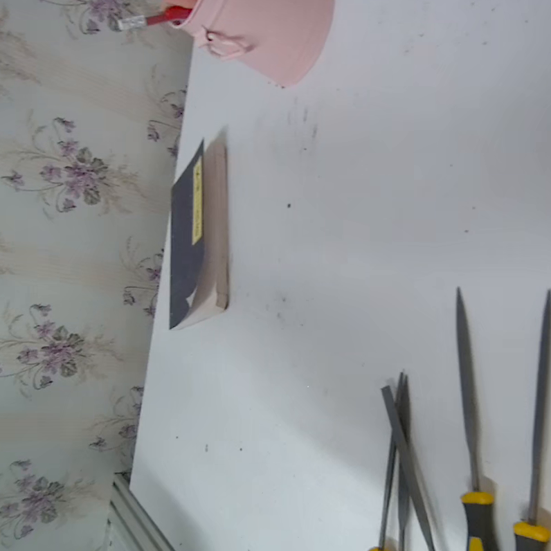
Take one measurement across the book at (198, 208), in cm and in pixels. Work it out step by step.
True size ≈ 19.0 cm
Edges: (198, 147), (198, 322)
Size in the image = 322 − 147 = 175 px
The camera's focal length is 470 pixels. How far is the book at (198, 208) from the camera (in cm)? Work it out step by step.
Depth = focal length × true size ÷ size in the image = 470 × 19.0 ÷ 175 = 51.0 cm
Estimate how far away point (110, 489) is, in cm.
74.0
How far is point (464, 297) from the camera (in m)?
0.292
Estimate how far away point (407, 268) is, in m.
0.326
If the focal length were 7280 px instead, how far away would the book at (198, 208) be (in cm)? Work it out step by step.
Depth = focal length × true size ÷ size in the image = 7280 × 19.0 ÷ 175 = 790.4 cm
